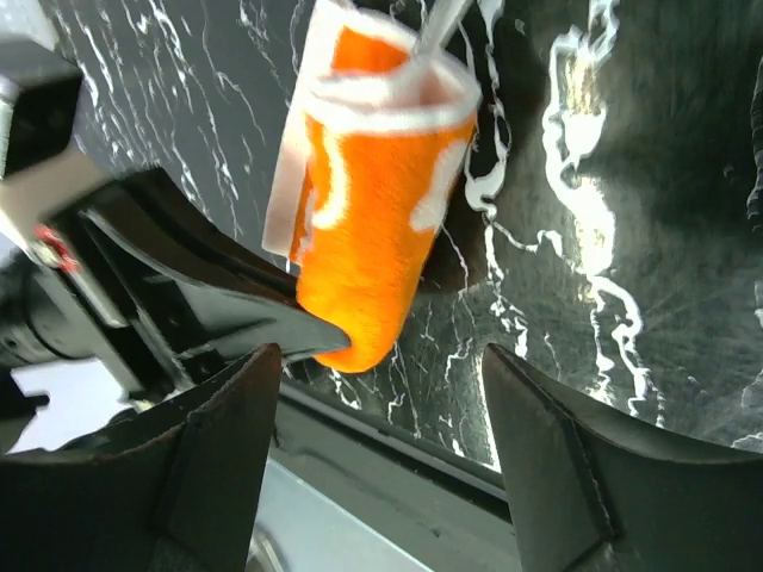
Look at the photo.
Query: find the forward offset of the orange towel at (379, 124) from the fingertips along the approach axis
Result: About 5.5 cm.
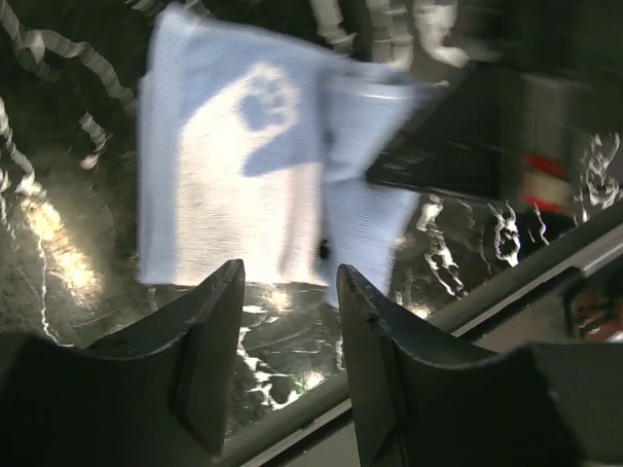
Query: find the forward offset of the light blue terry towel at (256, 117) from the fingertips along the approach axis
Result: About 10.4 cm.
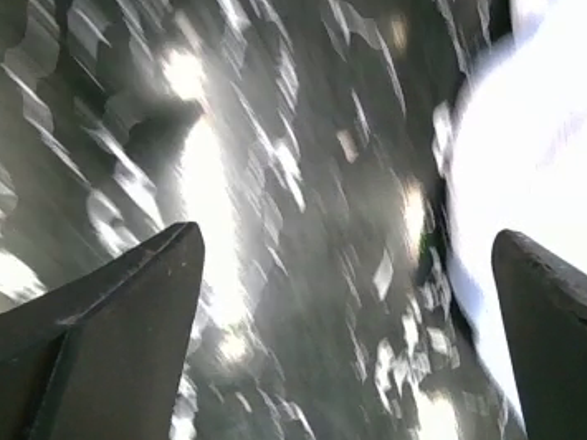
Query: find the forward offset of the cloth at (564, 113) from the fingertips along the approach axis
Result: About 17.4 cm.
